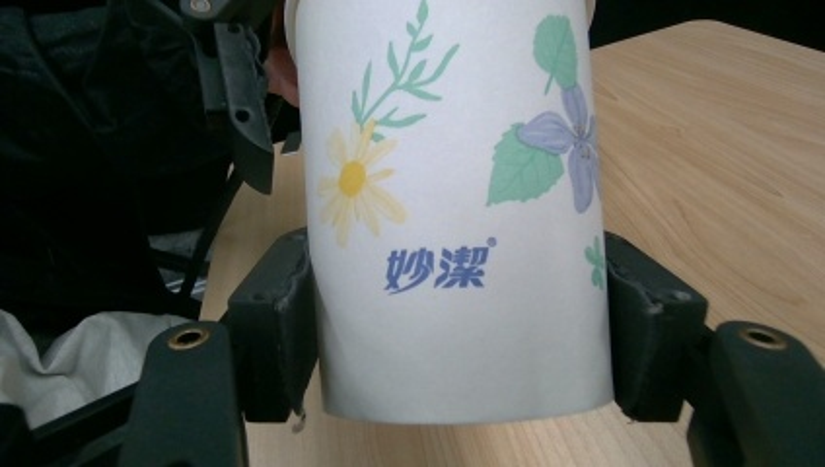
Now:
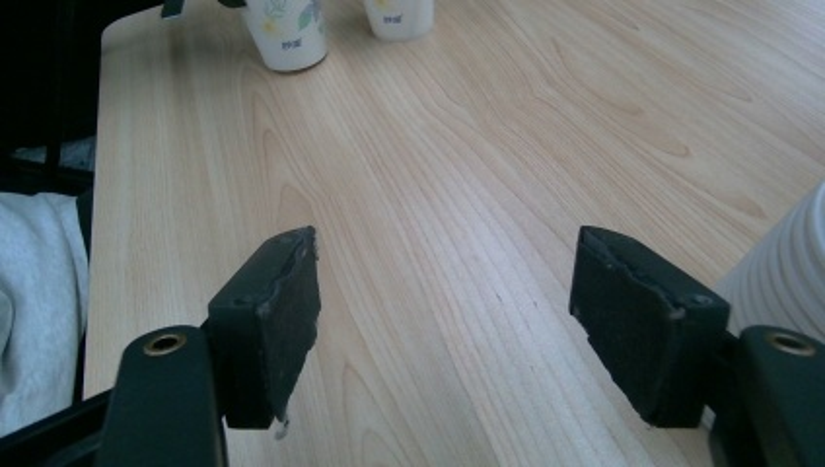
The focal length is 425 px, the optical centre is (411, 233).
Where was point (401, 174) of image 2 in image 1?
hidden
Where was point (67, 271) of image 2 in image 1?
hidden
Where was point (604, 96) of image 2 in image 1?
[749, 276]
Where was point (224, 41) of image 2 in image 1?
hidden
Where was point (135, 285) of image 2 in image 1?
hidden
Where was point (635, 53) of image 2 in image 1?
[782, 224]
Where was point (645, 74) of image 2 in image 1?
[800, 253]
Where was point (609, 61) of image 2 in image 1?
[750, 232]
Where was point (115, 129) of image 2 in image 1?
[227, 262]
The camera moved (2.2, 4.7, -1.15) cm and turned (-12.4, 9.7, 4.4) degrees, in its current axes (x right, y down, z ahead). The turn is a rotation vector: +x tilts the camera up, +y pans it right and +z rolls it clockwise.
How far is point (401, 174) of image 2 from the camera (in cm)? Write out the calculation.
Match in image 1: hidden, so can't triangulate
Depth ≈ 26.3 cm
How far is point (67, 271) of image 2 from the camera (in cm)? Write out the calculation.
Match in image 1: hidden, so can't triangulate
Depth ≈ 25.9 cm
